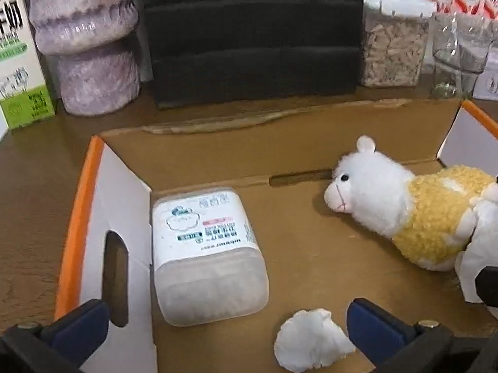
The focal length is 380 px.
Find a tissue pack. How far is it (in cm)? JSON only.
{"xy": [207, 255], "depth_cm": 21.7}
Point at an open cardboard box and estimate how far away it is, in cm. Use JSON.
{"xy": [282, 145], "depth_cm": 30.7}
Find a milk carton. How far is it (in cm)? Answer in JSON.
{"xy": [8, 44], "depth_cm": 38.2}
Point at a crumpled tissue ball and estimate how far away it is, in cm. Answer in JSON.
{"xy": [307, 341], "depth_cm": 19.6}
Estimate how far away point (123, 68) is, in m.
0.438
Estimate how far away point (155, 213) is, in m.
0.253
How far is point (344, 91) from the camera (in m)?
0.453
